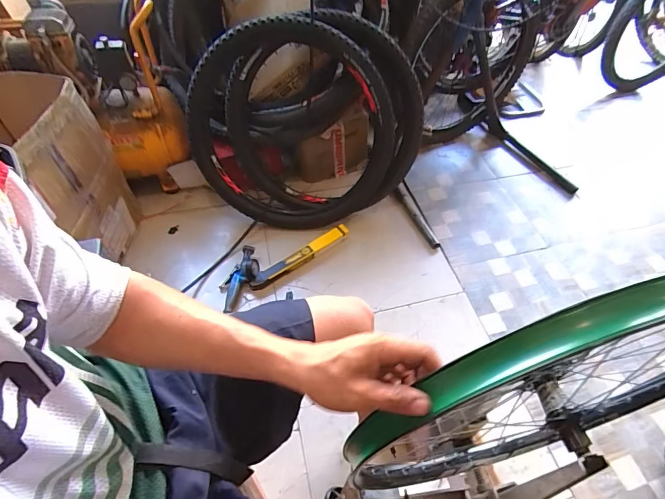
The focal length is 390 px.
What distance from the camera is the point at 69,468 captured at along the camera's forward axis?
0.329 meters

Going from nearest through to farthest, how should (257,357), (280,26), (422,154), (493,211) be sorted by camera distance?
(257,357)
(280,26)
(493,211)
(422,154)

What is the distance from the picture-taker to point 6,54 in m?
1.147

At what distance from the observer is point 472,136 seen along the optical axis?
179.0 cm

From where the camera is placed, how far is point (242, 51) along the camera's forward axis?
3.948 ft

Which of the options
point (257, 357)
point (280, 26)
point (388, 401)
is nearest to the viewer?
point (388, 401)

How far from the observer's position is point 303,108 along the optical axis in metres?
1.323

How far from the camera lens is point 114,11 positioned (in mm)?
1479

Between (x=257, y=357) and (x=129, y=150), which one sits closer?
(x=257, y=357)

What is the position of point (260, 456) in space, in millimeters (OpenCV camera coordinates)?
(-107, 315, 600)

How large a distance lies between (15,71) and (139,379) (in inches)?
40.56

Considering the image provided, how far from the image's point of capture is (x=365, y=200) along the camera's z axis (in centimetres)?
142.1

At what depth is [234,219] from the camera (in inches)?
57.20

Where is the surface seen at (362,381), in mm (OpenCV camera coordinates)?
(27, 115, 335)

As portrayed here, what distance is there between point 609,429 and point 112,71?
5.849ft

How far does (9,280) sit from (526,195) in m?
1.633

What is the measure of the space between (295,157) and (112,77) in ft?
2.005

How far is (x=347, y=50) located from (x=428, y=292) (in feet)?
2.639

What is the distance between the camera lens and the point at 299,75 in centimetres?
127.7

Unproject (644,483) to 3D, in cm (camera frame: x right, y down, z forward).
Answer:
(77.4, 58.0, 88.8)

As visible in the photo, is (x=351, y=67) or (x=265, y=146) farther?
(x=265, y=146)

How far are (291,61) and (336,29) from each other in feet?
0.589

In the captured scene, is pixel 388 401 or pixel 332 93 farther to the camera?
pixel 332 93
